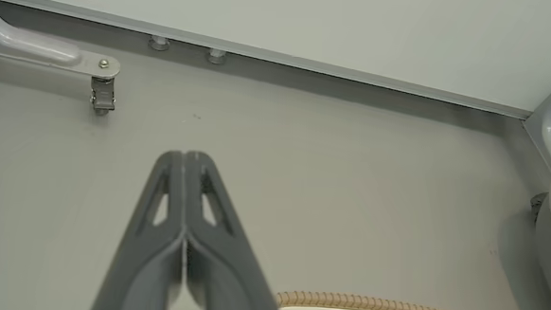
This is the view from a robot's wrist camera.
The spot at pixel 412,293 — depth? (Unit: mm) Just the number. 637
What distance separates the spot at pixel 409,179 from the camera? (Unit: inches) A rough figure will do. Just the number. 30
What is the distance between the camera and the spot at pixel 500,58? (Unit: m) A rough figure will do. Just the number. 0.82
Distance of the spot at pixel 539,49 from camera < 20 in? no
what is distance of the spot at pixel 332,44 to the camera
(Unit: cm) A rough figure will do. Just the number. 77
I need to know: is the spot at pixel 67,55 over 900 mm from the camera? no
